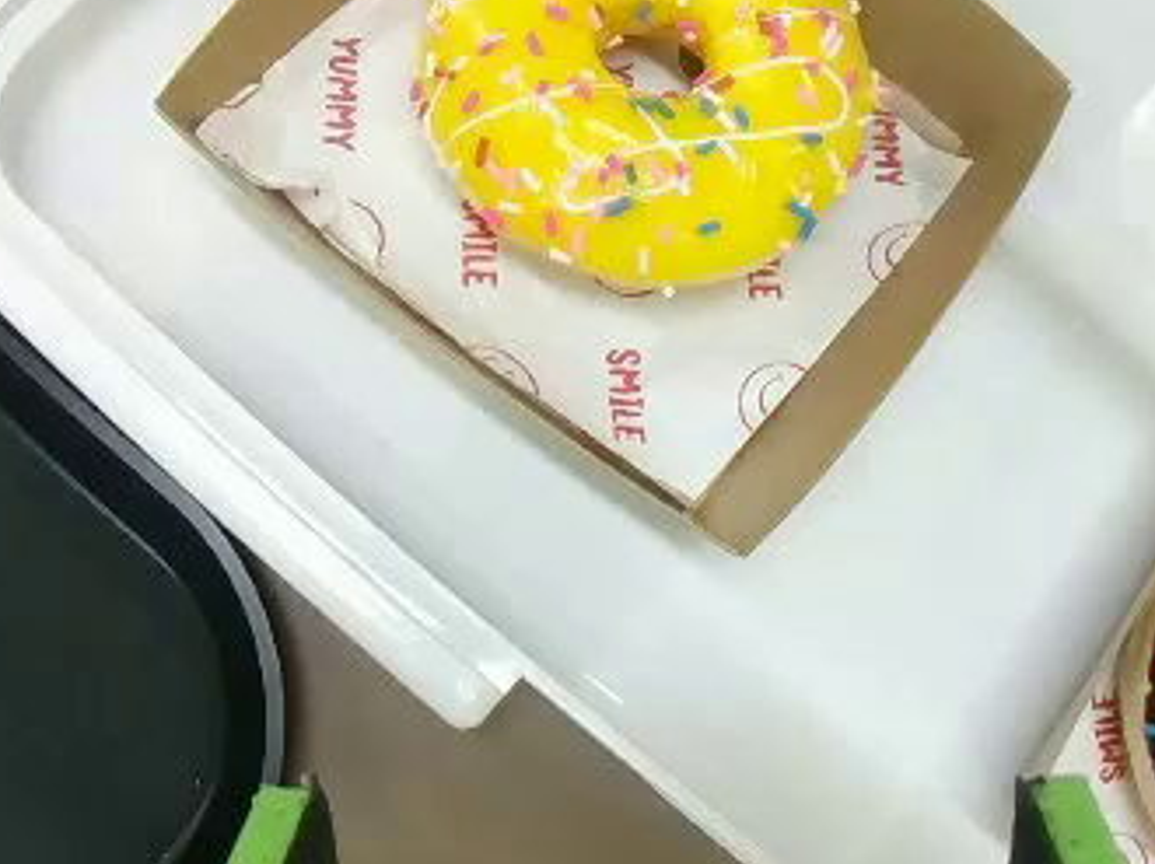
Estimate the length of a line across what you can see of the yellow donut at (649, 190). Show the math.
Actual size ≈ 8.8 cm
Edge pixels: (427, 24), (865, 119)
Size in the image = √((865 − 427)² + (119 − 24)²) = 448 px
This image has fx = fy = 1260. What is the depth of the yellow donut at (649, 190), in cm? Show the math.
Distance from the camera = focal length × actual size ÷ size in the image = 1260 × 8.8 ÷ 448 = 24.8 cm
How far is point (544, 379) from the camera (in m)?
0.248
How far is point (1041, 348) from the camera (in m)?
0.274
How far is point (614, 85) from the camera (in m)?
0.232
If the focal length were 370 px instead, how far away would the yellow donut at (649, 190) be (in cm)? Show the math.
Distance from the camera = focal length × actual size ÷ size in the image = 370 × 8.8 ÷ 448 = 7.3 cm
